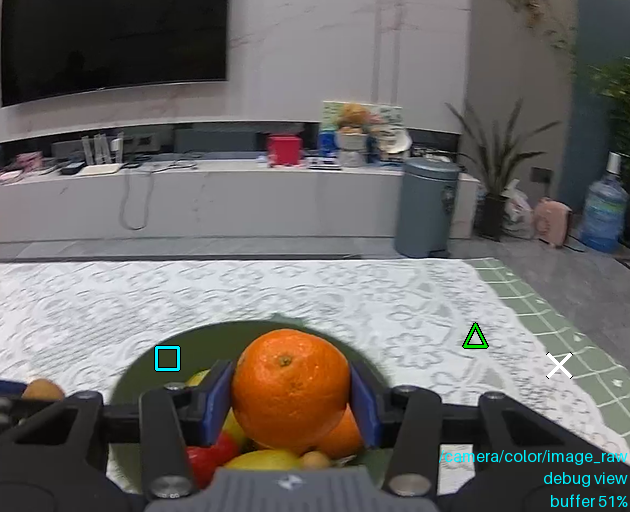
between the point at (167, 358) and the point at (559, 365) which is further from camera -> point at (559, 365)
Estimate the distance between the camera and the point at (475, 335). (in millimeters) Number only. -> 468
